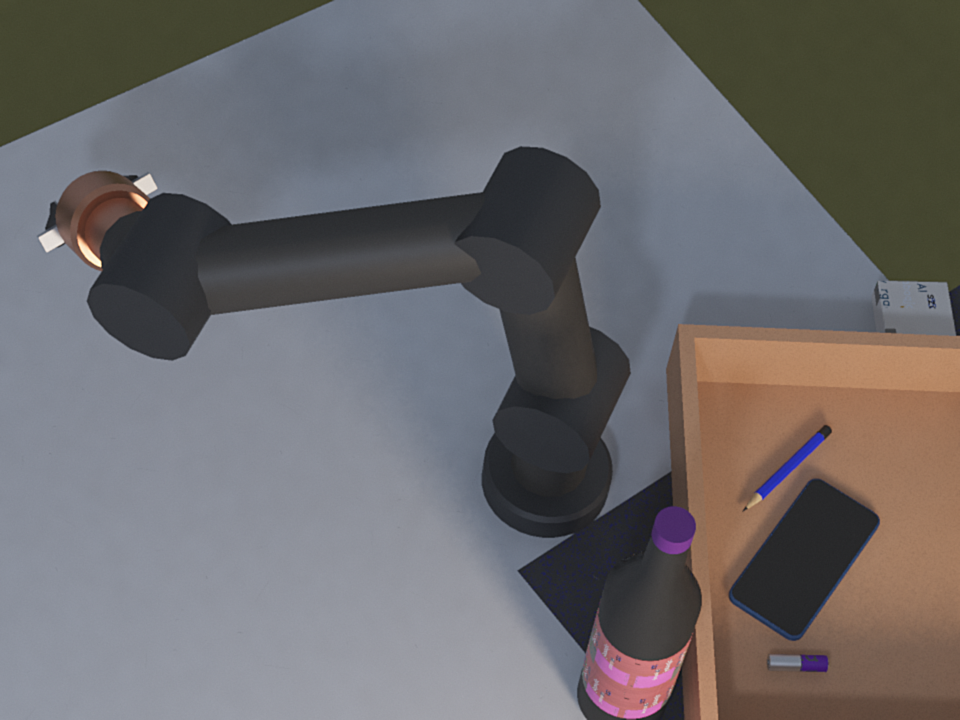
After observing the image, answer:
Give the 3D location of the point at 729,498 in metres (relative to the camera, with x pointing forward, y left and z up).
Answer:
(1.912, -0.222, -0.123)

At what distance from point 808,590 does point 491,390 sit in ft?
1.109

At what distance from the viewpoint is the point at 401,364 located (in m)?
1.967

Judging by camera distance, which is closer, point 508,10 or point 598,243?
point 598,243

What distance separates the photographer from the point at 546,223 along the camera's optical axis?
62.38 inches

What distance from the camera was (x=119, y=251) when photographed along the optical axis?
1608 mm

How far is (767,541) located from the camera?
6.174ft

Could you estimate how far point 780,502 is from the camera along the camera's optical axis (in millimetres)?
1914

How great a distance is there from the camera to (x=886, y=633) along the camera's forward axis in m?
1.851

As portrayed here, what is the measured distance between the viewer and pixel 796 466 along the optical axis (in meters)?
1.929

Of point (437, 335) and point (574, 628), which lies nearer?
point (574, 628)

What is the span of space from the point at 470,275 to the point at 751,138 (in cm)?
61.9

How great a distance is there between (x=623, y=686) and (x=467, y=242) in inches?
15.13

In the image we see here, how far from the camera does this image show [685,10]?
3.403m

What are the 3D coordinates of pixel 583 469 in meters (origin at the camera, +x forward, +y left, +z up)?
(1.854, -0.089, -0.094)

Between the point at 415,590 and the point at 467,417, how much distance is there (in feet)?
0.593
